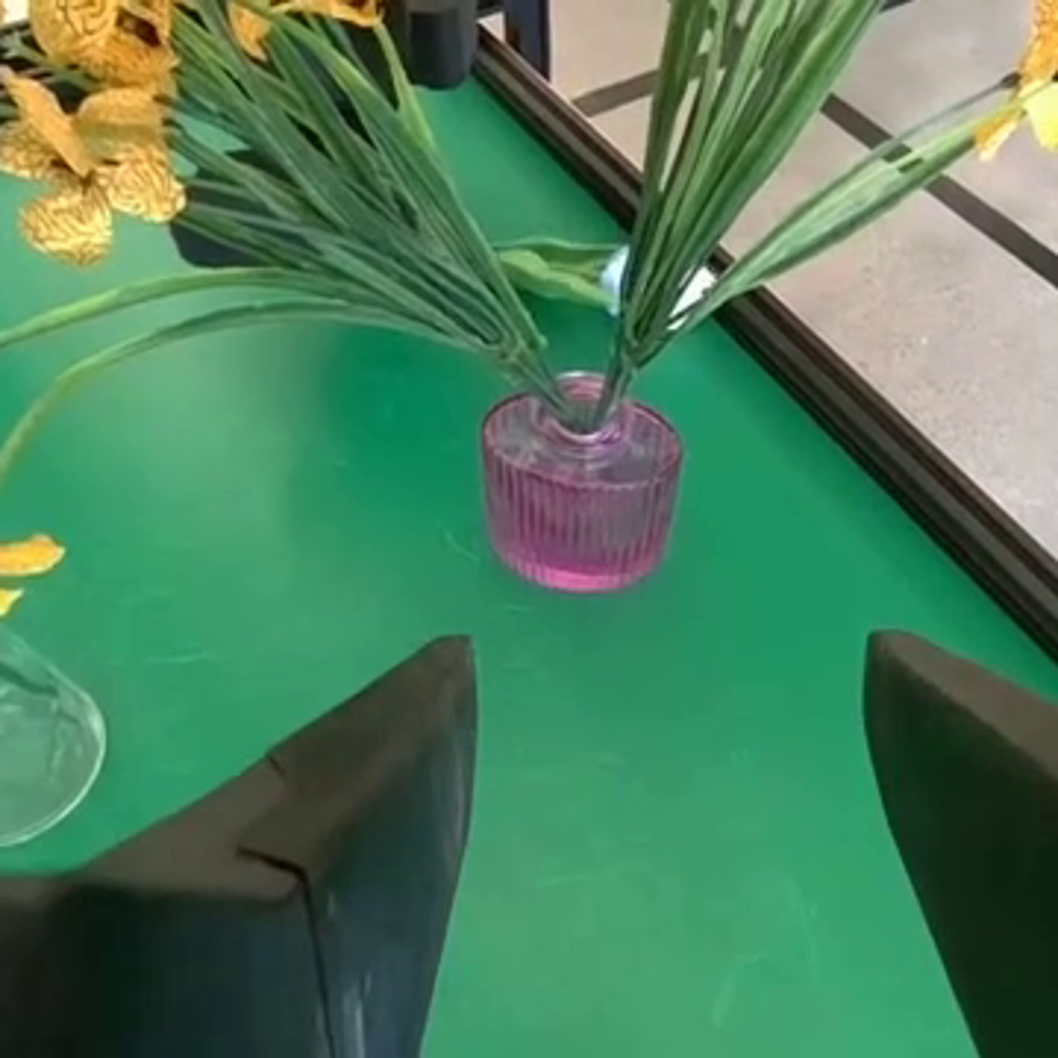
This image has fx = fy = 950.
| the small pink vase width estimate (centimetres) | 6.8 |
